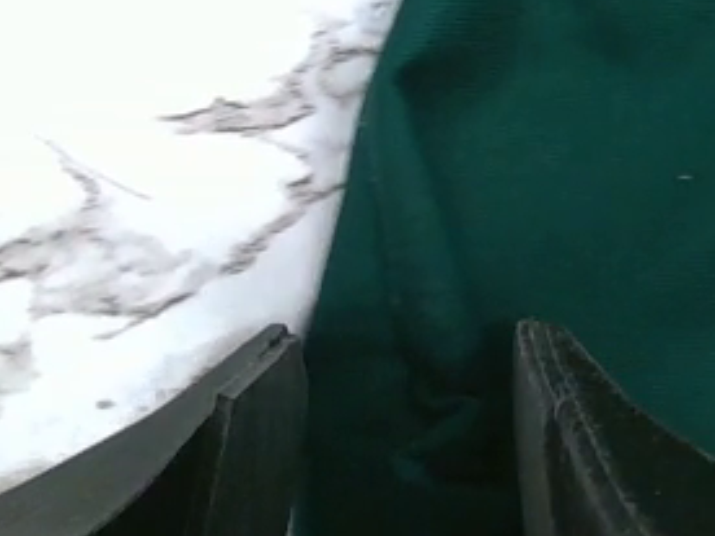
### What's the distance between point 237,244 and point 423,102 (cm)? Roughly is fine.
4

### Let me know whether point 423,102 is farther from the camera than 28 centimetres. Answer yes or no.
no

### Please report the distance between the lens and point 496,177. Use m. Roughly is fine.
0.15

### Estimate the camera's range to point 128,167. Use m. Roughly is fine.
0.16

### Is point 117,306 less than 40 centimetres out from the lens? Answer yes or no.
yes

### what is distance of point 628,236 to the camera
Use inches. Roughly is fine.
6

